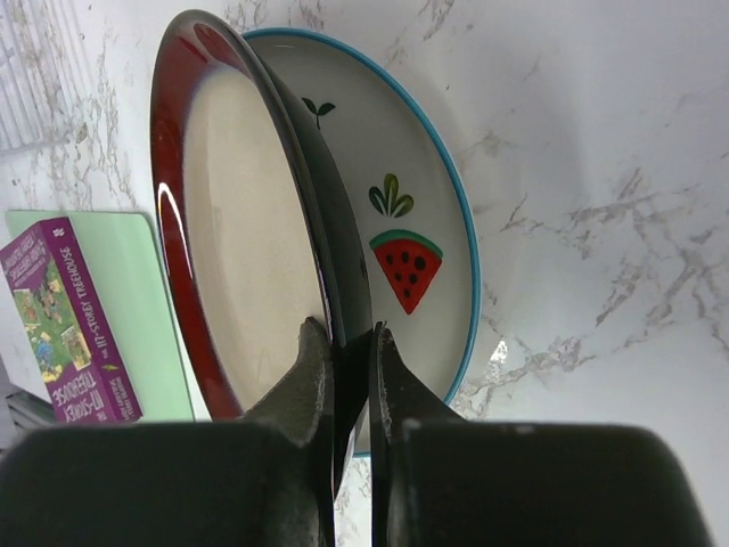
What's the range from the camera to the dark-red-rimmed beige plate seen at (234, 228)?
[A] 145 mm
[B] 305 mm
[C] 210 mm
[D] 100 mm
[C] 210 mm
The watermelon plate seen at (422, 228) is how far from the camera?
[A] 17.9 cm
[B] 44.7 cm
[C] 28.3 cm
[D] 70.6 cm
[A] 17.9 cm
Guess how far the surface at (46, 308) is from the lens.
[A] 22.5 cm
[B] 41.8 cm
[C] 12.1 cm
[B] 41.8 cm
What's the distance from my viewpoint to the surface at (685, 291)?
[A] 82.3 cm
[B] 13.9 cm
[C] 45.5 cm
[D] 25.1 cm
[B] 13.9 cm
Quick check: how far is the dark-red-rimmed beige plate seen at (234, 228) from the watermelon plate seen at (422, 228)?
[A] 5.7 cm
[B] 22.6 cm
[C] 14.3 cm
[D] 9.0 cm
[D] 9.0 cm
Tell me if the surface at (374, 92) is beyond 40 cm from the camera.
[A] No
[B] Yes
[A] No
